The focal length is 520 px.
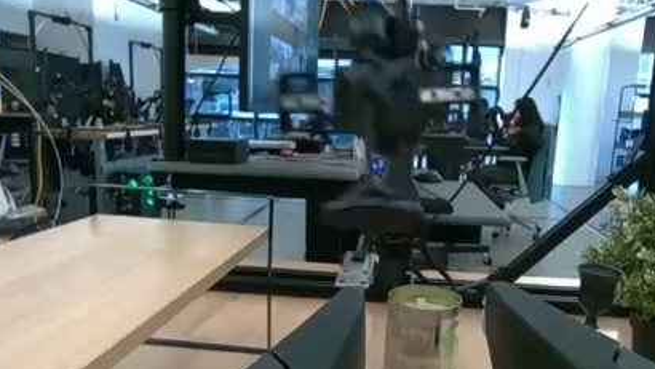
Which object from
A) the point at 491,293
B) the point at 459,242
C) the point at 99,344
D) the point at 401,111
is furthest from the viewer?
the point at 459,242

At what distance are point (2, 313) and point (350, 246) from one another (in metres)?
0.824

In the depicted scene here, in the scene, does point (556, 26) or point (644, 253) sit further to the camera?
point (556, 26)

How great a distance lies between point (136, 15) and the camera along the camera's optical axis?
531.3cm

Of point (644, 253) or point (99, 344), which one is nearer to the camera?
point (99, 344)

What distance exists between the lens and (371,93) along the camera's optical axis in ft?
1.453

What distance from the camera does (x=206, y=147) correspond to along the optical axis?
1.167 meters

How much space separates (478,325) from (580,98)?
4.823 meters

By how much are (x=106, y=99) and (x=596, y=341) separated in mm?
5358

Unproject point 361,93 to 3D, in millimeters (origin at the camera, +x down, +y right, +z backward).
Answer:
(-77, 30, -447)

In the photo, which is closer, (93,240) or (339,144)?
(93,240)

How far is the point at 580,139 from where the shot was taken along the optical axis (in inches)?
191.21

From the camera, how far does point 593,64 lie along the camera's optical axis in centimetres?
472.0

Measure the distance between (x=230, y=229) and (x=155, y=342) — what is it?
171 millimetres

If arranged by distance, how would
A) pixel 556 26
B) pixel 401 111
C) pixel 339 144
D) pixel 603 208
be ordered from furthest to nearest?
pixel 556 26 → pixel 339 144 → pixel 603 208 → pixel 401 111

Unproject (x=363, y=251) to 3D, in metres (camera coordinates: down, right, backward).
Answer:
(0.117, 0.064, -0.895)

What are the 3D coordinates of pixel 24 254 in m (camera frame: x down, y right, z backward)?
(0.057, -0.241, -0.431)

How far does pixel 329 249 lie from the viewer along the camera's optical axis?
1.114 m

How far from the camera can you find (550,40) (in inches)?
183.78

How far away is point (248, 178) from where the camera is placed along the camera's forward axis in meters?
1.126

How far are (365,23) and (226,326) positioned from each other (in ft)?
1.303

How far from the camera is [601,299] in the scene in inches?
13.57

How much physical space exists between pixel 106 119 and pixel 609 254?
506.3 centimetres
